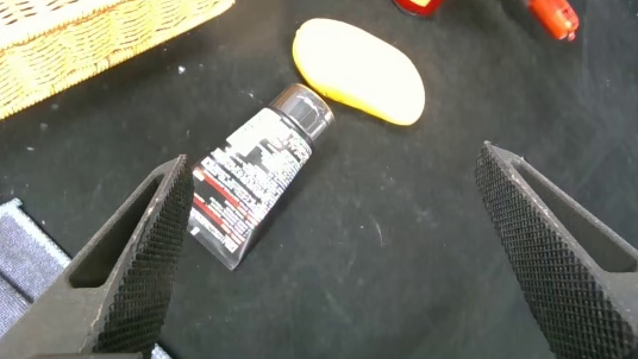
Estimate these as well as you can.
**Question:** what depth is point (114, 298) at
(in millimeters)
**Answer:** about 71 millimeters

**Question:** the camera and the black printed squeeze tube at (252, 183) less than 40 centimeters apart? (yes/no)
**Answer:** yes

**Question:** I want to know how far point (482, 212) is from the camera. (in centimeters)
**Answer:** about 34.6 centimeters

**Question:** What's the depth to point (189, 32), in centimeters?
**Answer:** about 30.8 centimeters

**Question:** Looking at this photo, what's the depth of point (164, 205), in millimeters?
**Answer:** about 96 millimeters

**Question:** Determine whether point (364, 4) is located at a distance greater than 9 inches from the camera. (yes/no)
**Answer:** yes

